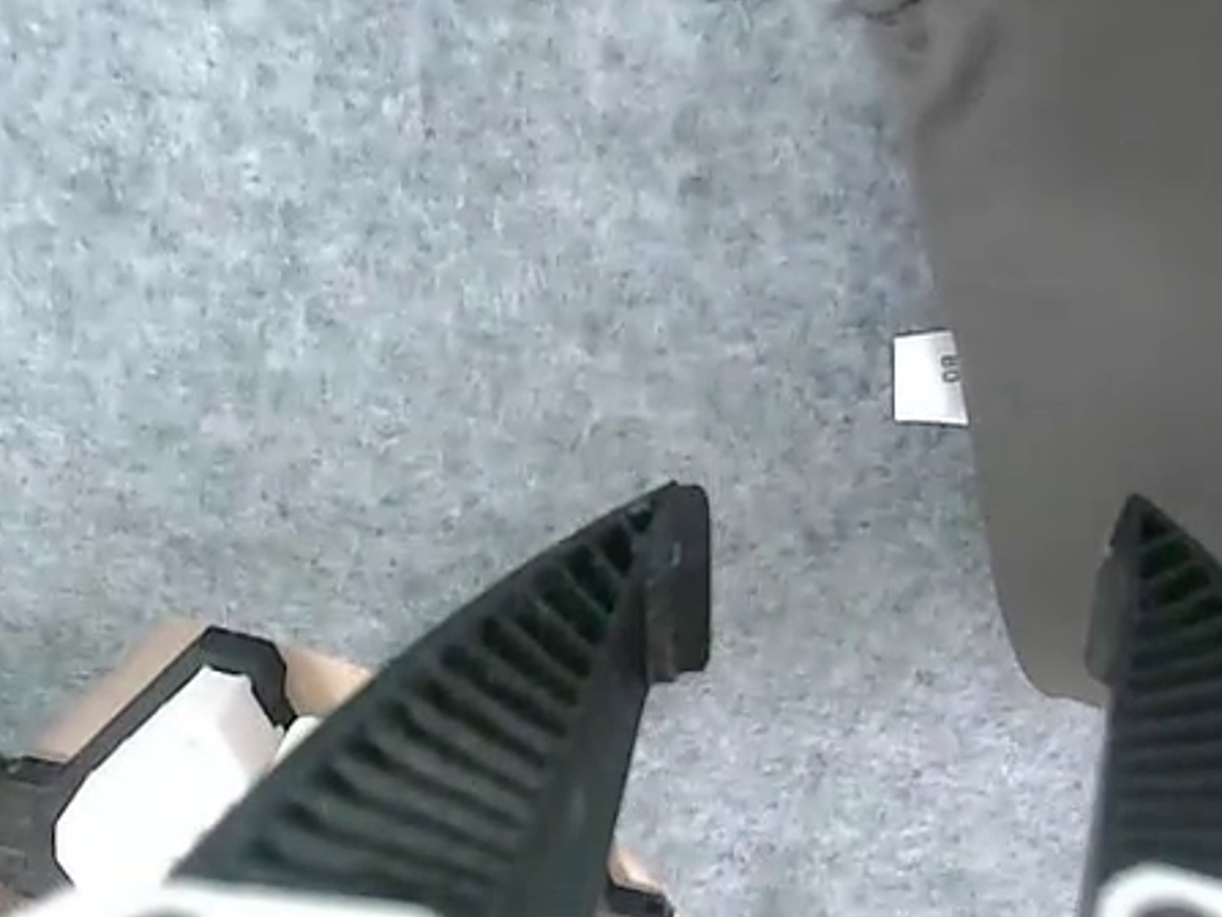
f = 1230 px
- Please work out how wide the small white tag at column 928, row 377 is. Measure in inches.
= 0.4
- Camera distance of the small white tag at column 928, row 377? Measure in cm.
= 19.6
